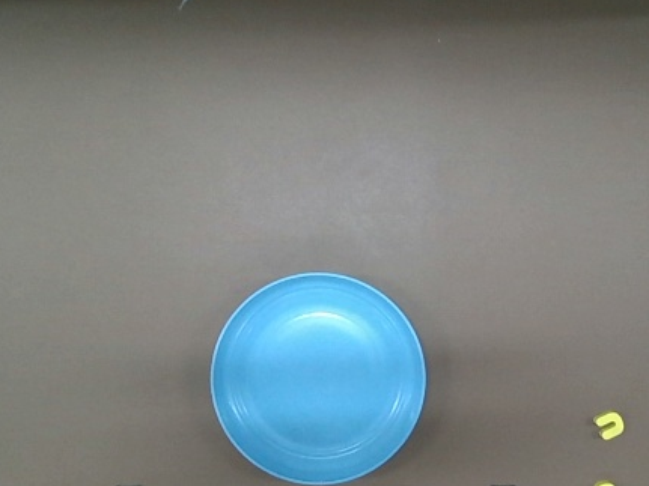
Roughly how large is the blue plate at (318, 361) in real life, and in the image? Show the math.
Physical size ≈ 19.8 cm
Opposite edges: (243, 454), (393, 304)
Size in the image = √((393 − 243)² + (454 − 304)²) = 212 px
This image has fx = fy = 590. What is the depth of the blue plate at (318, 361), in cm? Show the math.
Distance from the camera = focal length × physical size ÷ size in the image = 590 × 19.8 ÷ 212 = 55.1 cm
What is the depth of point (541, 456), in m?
0.569
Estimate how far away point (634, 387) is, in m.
0.568
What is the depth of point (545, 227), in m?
0.563
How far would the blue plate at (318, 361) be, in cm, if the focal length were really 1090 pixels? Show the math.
Distance from the camera = focal length × physical size ÷ size in the image = 1090 × 19.8 ÷ 212 = 101.8 cm
